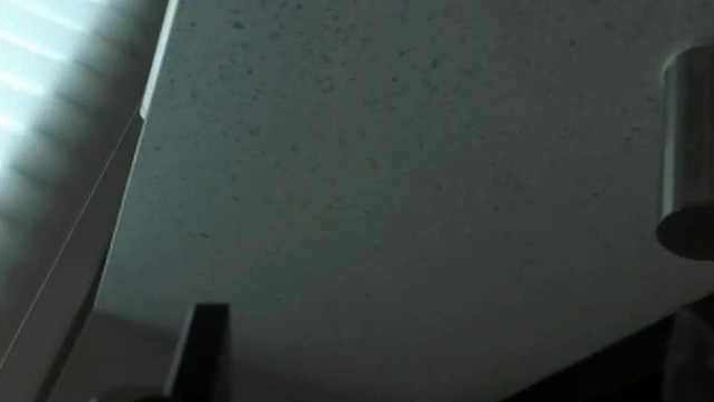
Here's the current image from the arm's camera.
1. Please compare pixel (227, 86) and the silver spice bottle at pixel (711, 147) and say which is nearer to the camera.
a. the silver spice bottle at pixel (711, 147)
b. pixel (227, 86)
a
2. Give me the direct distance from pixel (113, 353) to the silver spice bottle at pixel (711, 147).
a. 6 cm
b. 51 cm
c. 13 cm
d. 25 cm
b
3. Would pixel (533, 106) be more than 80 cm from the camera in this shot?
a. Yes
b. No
b
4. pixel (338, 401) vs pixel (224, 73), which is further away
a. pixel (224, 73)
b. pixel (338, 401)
b
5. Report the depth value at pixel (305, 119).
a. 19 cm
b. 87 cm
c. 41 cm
c
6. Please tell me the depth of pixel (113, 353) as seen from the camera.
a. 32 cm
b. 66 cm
b
